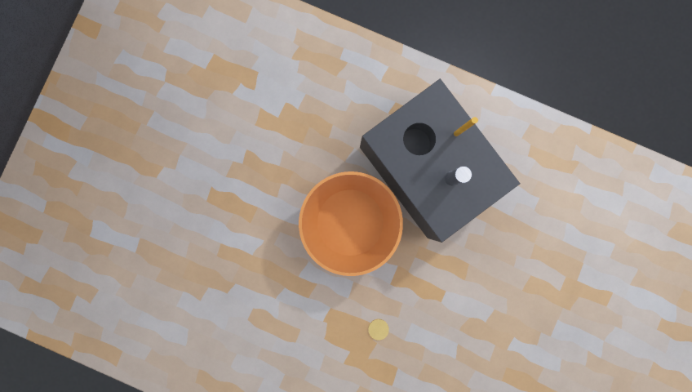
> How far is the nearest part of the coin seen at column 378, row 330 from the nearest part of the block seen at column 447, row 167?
About 109 mm.
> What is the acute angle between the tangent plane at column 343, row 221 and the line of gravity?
About 90 deg.
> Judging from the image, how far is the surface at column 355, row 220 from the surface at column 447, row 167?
About 128 mm.
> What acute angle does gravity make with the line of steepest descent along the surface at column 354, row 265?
About 15 deg.
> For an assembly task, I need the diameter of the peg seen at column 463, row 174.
About 15 mm.
